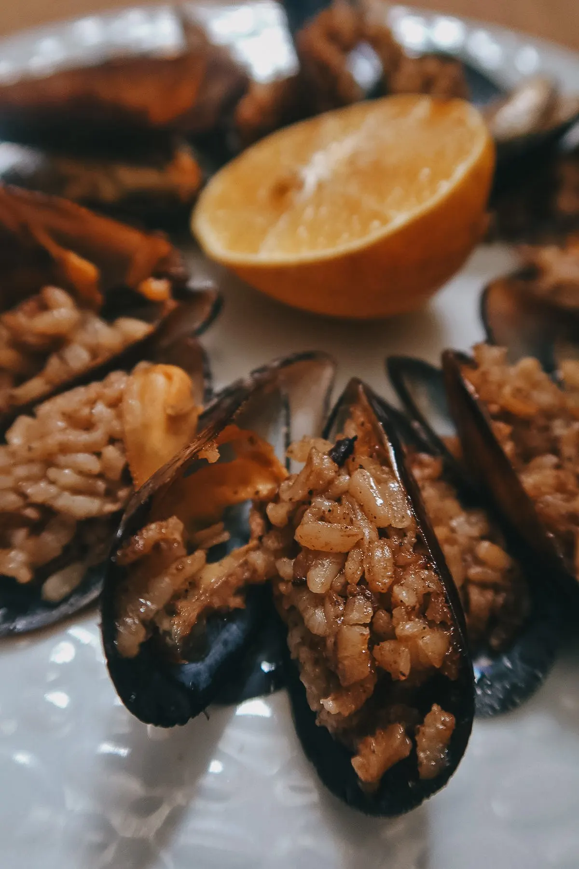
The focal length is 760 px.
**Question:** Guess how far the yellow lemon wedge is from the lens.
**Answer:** In this image, the depth of the yellow lemon wedge is roughly 17.4 centimeters.

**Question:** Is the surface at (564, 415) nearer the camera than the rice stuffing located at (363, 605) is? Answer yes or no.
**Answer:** no

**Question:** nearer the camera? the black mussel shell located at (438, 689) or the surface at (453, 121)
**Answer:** For the black mussel shell located at (438, 689) versus the surface at (453, 121), closer to the camera is the black mussel shell located at (438, 689).

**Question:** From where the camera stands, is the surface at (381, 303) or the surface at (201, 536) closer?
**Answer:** Comparing the surface at (381, 303) with the surface at (201, 536), the nearer to the camera is the surface at (201, 536).

